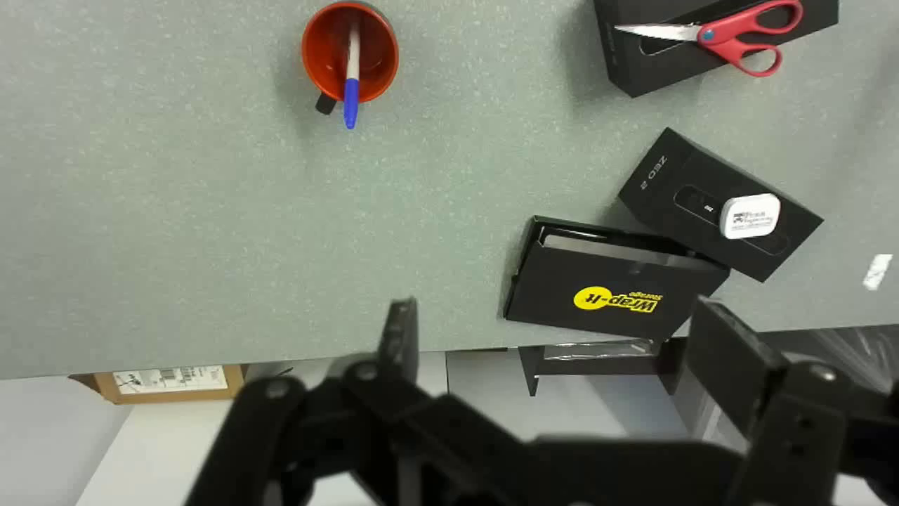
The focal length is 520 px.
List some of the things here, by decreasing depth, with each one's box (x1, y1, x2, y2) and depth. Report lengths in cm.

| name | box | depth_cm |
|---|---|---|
| brown cardboard box | [70, 365, 248, 404] | 99.9 |
| black Wrap-It box | [504, 216, 730, 339] | 65.7 |
| white eraser | [719, 193, 780, 239] | 58.0 |
| black ZED 2 box | [619, 129, 823, 282] | 57.7 |
| red mug | [300, 1, 399, 115] | 52.7 |
| blue pen | [343, 16, 360, 129] | 48.6 |
| red scissors | [615, 0, 803, 77] | 48.1 |

